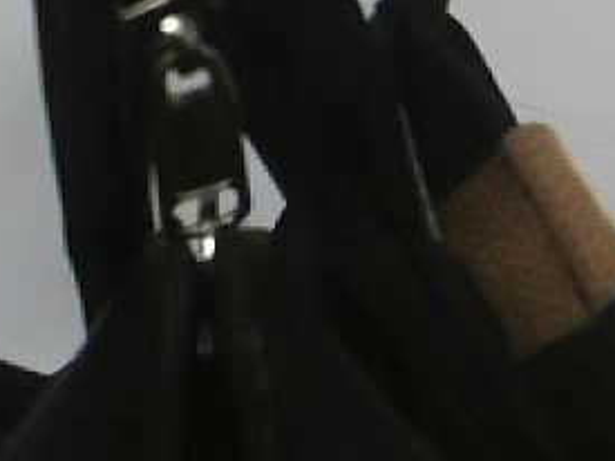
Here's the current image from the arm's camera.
Q1. The spot at pixel (549, 173) is less than 40 centimetres from camera, true?
A) No B) Yes
A1. B

Q2. Which of the two, the spot at pixel (437, 23) or the spot at pixel (285, 341), is further from the camera?
A) the spot at pixel (437, 23) B) the spot at pixel (285, 341)
A2. A

Q3. What is the distance between the camera and the spot at pixel (345, 399)?
A) 8.8 centimetres B) 4.0 centimetres
A3. A

Q4. How much larger is the depth of the spot at pixel (526, 32) than that of the spot at pixel (546, 180)?
A) 19.1 centimetres B) 113.0 centimetres C) 34.5 centimetres D) 62.4 centimetres
A4. A

Q5. i need the depth for the spot at pixel (5, 173)
A) 16.0 centimetres B) 144.0 centimetres C) 33.3 centimetres D) 69.2 centimetres
A5. C

